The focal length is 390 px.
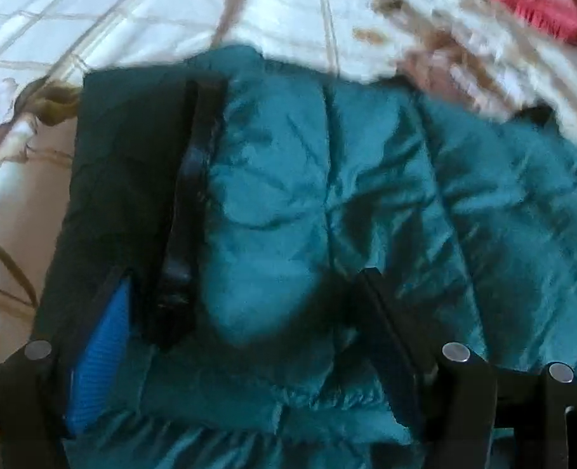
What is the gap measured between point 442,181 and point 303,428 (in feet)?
0.343

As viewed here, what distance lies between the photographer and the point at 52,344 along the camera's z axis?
0.073m

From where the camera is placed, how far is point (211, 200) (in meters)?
0.110

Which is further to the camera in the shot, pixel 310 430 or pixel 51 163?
pixel 51 163

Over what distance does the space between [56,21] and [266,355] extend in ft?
1.266

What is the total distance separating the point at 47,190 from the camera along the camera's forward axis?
19.3 centimetres

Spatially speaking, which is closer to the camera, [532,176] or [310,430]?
[310,430]

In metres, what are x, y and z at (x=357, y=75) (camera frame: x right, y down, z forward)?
(0.062, -0.135, 0.313)

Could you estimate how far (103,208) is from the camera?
0.471ft

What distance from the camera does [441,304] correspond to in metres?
0.118

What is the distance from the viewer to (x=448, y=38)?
367 mm

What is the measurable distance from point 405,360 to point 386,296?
23mm

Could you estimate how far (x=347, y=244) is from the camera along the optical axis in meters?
0.129

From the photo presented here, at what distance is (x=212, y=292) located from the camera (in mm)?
101

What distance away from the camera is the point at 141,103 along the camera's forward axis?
0.169 m

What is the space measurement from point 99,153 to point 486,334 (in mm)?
169

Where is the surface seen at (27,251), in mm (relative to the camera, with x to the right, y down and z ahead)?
(-134, 13, 171)

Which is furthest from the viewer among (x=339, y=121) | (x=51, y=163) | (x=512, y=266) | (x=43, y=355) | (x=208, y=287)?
(x=51, y=163)

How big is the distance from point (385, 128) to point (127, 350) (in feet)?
0.425

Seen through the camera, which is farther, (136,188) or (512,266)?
(136,188)

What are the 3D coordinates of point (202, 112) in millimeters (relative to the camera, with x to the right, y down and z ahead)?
(-29, -41, 126)

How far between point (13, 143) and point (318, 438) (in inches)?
9.46

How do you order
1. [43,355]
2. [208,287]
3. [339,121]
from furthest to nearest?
[339,121]
[208,287]
[43,355]
